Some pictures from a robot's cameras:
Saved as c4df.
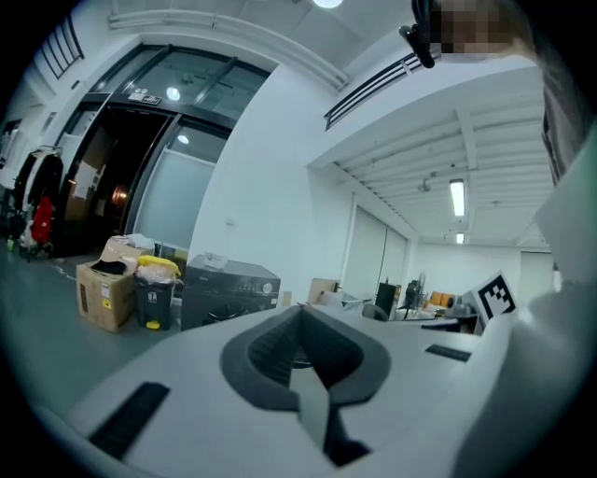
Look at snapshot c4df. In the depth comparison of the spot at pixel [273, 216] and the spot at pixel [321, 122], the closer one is the spot at pixel [273, 216].
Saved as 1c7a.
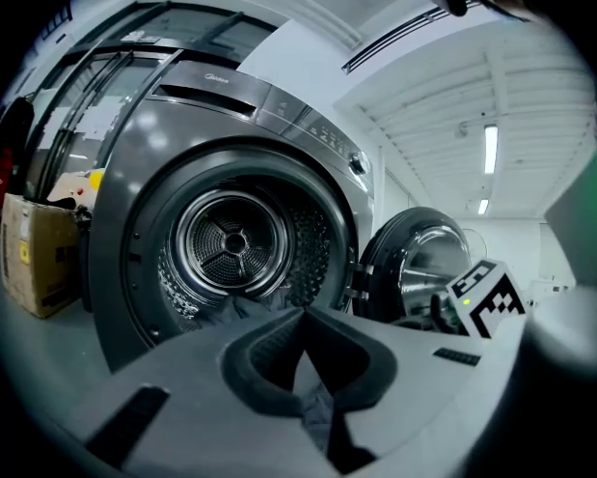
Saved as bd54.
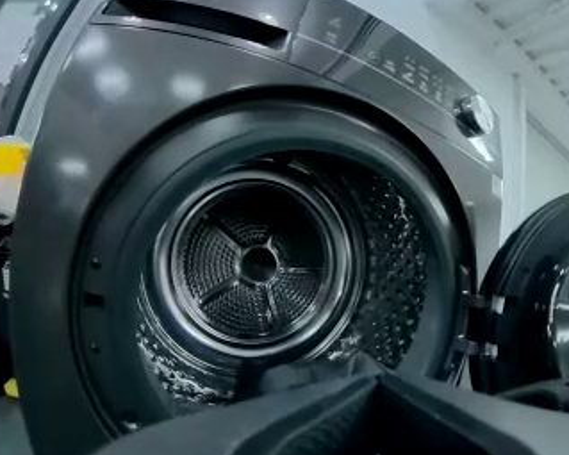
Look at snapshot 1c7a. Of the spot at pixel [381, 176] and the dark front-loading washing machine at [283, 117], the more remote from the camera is the spot at pixel [381, 176].
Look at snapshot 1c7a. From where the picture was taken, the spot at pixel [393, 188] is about 2.52 m away.
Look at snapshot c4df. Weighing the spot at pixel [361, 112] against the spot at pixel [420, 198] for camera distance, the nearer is the spot at pixel [361, 112].
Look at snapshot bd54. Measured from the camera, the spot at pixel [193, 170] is 0.24 m away.
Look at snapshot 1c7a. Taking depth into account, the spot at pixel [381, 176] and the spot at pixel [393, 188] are 0.84 m apart.
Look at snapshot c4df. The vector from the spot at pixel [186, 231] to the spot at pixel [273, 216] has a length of 1.15 m.
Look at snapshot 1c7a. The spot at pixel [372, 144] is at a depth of 1.87 m.
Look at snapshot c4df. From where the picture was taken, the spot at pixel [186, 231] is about 1.54 m away.
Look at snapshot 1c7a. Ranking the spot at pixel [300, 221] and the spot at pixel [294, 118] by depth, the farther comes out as the spot at pixel [300, 221].
